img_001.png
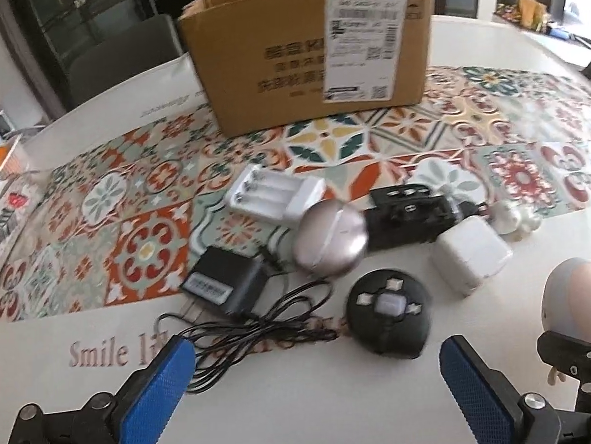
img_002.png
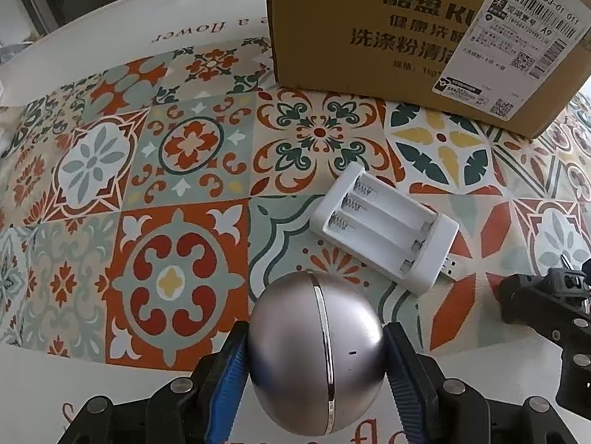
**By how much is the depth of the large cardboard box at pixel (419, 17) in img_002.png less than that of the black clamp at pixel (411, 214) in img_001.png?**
6.9cm.

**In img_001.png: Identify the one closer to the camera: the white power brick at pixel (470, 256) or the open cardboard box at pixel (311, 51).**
The white power brick.

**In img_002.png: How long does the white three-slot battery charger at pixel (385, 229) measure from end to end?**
7.6cm.

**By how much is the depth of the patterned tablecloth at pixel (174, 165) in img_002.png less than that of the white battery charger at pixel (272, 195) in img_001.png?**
6.6cm.

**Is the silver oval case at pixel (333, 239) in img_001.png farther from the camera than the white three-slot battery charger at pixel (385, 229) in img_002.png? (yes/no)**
Yes.

